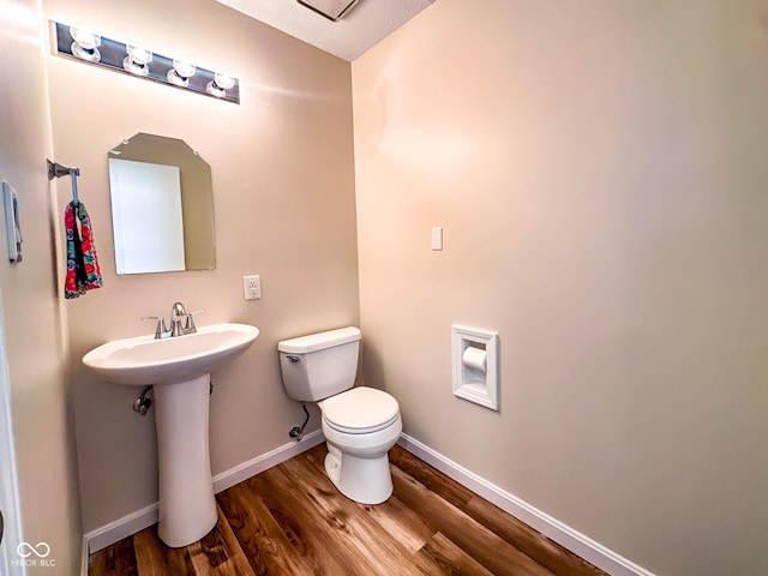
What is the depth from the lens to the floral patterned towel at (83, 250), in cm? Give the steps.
Opposite edges: (79, 201), (79, 296)
Actual size across the view ≈ 31.8 cm
Size in the image = 296 − 201 = 95 px
Focal length ≈ 340 px
Depth = focal length × actual size / size in the image = 340 × 31.8 / 95 = 113.8 cm
